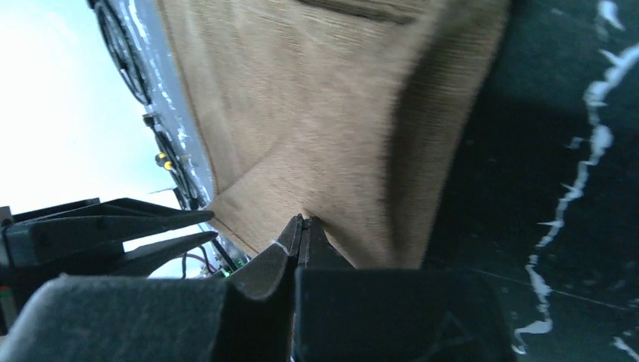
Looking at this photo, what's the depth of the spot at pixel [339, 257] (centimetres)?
9.4 cm
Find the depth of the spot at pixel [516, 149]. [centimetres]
7.8 cm
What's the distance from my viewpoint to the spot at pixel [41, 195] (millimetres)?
576 mm
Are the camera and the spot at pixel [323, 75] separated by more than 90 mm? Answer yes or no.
Yes
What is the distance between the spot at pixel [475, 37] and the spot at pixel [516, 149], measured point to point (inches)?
1.1 in
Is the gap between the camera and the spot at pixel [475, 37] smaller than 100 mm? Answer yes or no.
Yes
